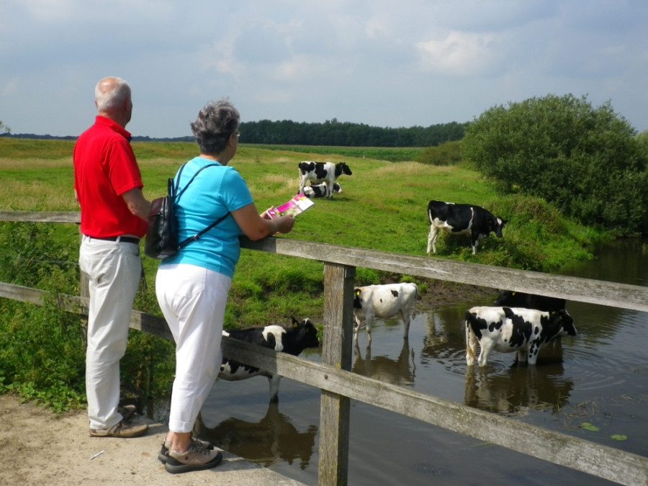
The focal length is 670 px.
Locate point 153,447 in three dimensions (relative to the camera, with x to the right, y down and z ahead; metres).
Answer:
(-1.12, 1.34, 4.39)

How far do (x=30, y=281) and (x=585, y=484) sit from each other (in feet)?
21.2

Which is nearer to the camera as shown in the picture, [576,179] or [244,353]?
[244,353]

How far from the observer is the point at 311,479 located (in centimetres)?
610

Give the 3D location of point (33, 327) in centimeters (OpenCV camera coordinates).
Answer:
(-244, 71, 561)

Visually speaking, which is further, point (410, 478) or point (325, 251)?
point (410, 478)

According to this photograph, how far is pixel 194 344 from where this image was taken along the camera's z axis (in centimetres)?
384

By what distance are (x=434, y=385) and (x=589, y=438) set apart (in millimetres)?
2379

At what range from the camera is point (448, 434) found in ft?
23.7

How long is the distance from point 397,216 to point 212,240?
1965 centimetres

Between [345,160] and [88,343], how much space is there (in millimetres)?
60891

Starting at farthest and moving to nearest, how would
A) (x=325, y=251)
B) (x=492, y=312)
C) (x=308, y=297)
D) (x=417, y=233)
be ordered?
(x=417, y=233) → (x=308, y=297) → (x=492, y=312) → (x=325, y=251)

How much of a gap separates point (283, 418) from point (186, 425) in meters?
3.70

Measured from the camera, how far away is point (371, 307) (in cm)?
1141

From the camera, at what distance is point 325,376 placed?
12.7 ft

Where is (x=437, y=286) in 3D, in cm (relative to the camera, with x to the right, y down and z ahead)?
(271, 103, 1595)

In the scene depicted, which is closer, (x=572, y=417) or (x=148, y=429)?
(x=148, y=429)

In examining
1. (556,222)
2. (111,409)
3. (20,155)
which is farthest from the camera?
(20,155)

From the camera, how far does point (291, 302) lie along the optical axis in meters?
12.9

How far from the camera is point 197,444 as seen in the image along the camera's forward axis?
412 centimetres

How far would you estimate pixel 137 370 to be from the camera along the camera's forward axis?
6.06m

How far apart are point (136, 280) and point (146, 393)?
84.5 inches

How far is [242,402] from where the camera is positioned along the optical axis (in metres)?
7.93
